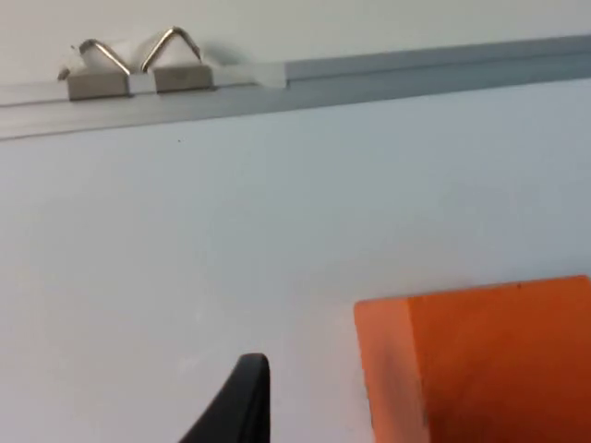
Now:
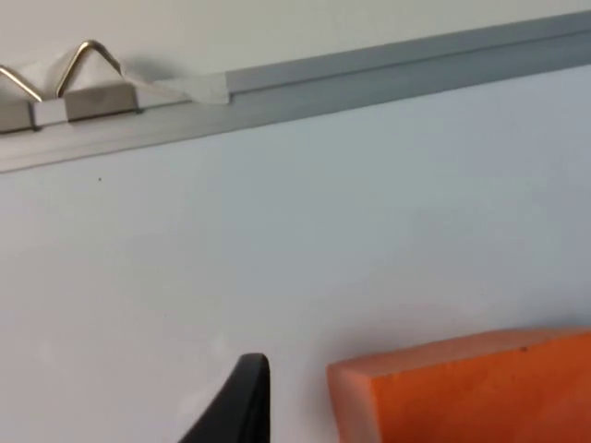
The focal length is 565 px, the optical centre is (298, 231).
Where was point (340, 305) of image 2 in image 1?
[367, 259]
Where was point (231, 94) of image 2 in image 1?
[288, 81]
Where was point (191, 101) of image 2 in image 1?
[256, 84]
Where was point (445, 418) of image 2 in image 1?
[459, 332]
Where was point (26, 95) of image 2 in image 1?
[116, 67]
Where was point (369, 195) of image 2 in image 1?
[396, 172]
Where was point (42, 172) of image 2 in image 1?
[132, 132]
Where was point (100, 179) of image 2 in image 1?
[179, 142]
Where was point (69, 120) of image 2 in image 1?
[157, 91]
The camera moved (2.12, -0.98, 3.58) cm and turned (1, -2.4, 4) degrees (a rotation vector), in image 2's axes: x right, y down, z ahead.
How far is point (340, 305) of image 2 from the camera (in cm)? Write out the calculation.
In image 1: (367, 259)
Lens distortion: small
With the camera's turn undone = (367, 259) rotated by (-1, 2.4, -4) degrees = (393, 263)
Shift in x = 393 - 340 = 53 px
Pixels from centre = 393 - 298 = 95 px
Depth = (focal length * move right - pixels from centre * move ahead) / shift = (565 * 2.12 - 95 * 3.58) / 53 = (1197.8 - 340.1) / 53 = 857.7 / 53 = 16.2 cm
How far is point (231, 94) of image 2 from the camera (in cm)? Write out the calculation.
In image 1: (288, 81)
Lens distortion: small
With the camera's turn undone = (288, 81) rotated by (-1, 2.4, -4) degrees = (302, 92)
Shift in x = 302 - 231 = 71 px
Pixels from centre = 302 - 298 = 4 px
Depth = (focal length * move right - pixels from centre * move ahead) / shift = (565 * 2.12 - 4 * 3.58) / 71 = (1197.8 - 14.32) / 71 = 1183.48 / 71 = 16.7 cm
